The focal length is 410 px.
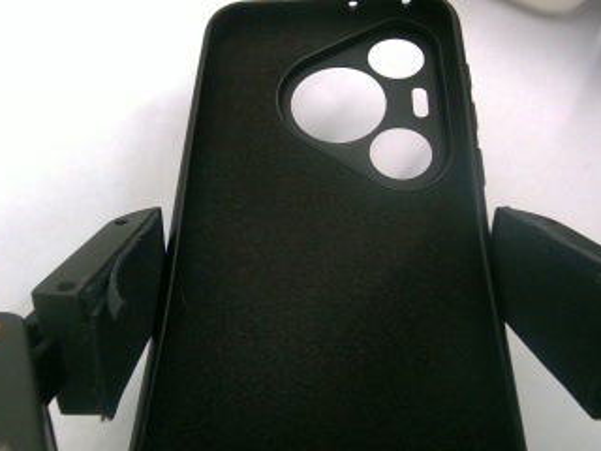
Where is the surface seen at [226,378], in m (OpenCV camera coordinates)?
(-0.015, 0.030, 0.079)

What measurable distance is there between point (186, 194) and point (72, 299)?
4.3 centimetres

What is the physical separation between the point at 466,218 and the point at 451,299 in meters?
0.020

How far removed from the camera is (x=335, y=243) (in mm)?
92

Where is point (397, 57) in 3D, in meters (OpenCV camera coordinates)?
(0.047, -0.082, 0.199)

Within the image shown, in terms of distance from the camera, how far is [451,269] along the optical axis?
89 millimetres

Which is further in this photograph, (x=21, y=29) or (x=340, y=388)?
(x=21, y=29)

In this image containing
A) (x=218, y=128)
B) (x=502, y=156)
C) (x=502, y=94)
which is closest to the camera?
(x=218, y=128)

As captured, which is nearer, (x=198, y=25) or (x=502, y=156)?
(x=502, y=156)

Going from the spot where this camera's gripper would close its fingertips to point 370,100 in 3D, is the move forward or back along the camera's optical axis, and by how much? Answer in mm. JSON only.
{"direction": "forward", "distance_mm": 69}

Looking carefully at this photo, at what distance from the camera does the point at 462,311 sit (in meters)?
0.085

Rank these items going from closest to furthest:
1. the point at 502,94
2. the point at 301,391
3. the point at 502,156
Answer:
the point at 301,391 < the point at 502,156 < the point at 502,94

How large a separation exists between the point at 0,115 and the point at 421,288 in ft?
0.554

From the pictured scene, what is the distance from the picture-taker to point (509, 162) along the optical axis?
17.2 cm

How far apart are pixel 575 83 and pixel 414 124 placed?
150 mm

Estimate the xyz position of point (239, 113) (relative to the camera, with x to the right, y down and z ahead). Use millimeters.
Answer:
(-16, -30, 107)

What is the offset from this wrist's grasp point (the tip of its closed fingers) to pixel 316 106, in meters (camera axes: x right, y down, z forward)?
(0.001, -0.058, 0.063)

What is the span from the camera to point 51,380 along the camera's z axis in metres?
0.060

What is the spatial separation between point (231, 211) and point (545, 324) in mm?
67

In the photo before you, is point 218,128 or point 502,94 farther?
point 502,94

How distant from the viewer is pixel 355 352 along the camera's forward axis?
8.2cm

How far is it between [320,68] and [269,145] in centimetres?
3.3

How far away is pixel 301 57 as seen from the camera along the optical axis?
0.118 meters

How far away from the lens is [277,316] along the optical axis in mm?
84

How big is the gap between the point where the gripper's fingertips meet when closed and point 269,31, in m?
0.067

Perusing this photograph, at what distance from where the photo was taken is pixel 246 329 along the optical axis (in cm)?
8.3

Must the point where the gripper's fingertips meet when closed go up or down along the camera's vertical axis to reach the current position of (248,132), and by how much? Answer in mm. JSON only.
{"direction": "up", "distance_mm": 31}
